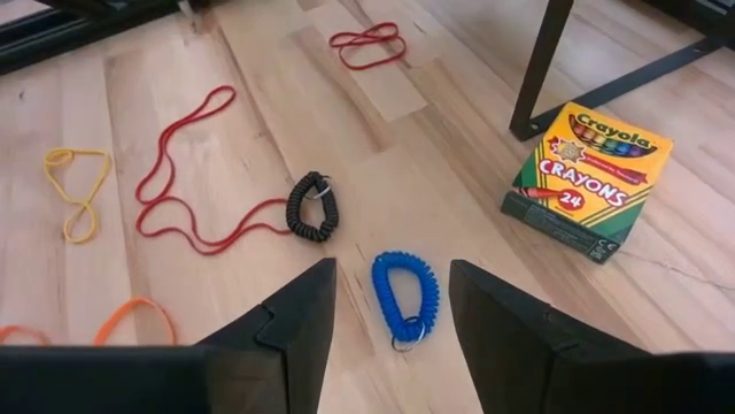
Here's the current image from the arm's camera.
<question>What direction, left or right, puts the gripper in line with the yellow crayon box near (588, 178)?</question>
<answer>Right</answer>
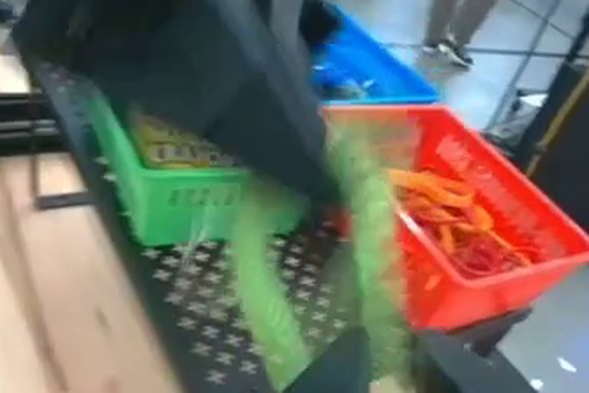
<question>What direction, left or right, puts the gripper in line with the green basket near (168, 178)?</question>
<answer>Left</answer>
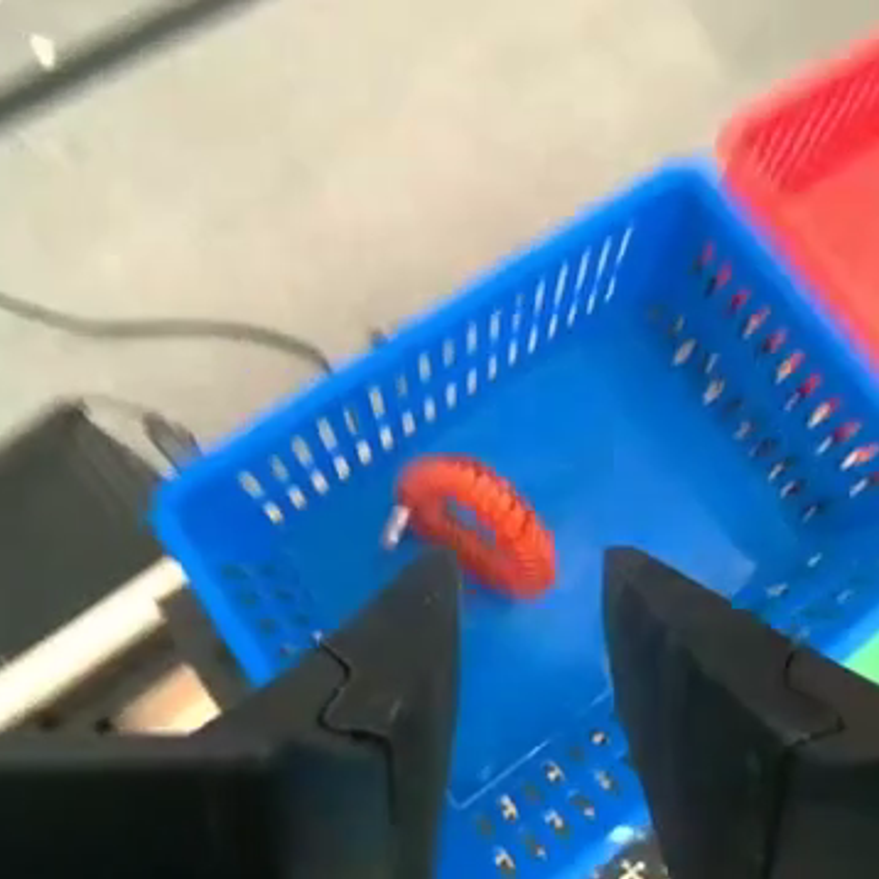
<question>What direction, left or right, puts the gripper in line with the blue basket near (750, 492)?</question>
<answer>Right</answer>
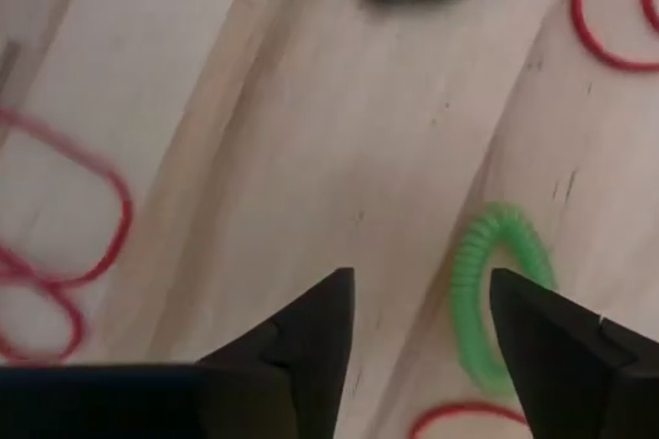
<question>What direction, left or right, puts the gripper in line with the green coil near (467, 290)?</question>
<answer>Right</answer>
